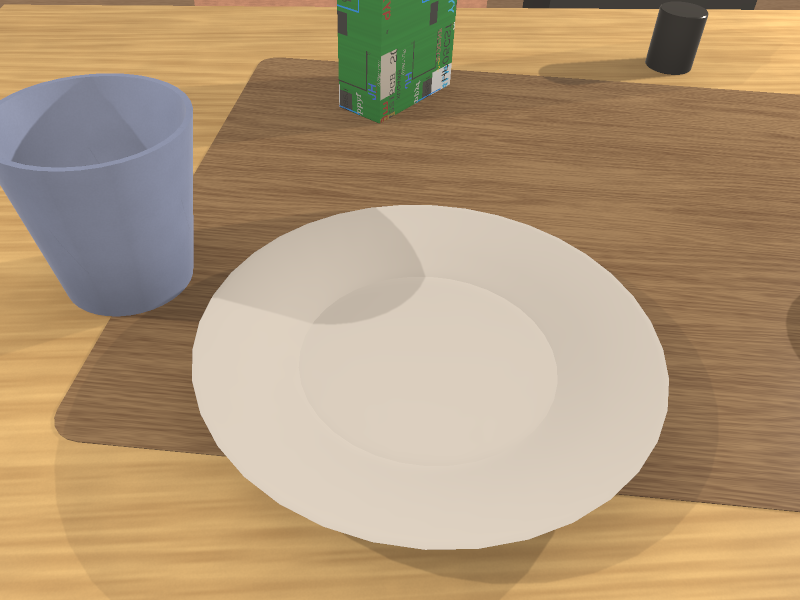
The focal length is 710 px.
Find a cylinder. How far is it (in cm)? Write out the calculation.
Position in the image: (676, 37)
Edges: (653, 31), (698, 45)
Span in pixels = sqrt((698 - 653)**2 + (45 - 31)**2) = 47 px
Real span ~ 3.7 cm
Distance = focal length * real span / span in pixels = 710 * 3.7 / 47 = 55.9 cm
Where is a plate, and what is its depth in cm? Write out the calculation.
Position in the image: (430, 377)
Edges: (192, 377), (668, 377)
Span in pixels = 668 - 192 = 476 px
Real span ~ 20.0 cm
Distance = focal length * real span / span in pixels = 710 * 20.0 / 476 = 29.8 cm
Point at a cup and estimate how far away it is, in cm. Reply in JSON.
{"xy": [111, 207], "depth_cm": 29.6}
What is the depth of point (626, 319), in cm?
33.3
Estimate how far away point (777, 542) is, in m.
0.268
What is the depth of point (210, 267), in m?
0.377
